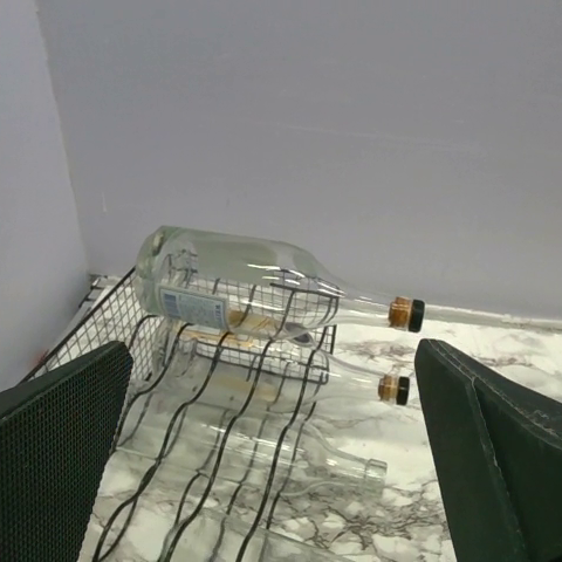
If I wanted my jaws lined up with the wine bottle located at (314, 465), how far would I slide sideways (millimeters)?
26 millimeters right

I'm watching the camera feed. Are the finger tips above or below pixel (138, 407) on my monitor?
above

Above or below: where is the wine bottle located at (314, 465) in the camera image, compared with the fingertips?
below

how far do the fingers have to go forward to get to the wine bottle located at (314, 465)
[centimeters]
10.3 centimeters

